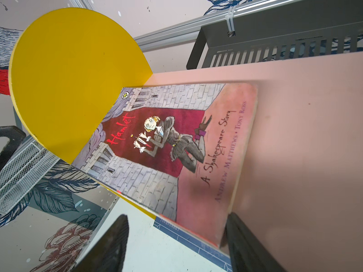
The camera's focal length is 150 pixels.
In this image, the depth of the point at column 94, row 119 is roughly 21.1 centimeters.
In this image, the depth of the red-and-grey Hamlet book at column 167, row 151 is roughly 14.7 centimeters.
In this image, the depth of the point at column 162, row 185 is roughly 12.9 centimeters.
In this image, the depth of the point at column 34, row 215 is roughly 48.2 centimeters.
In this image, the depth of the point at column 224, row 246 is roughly 9.5 centimeters.
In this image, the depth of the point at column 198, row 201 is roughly 11.1 centimeters.
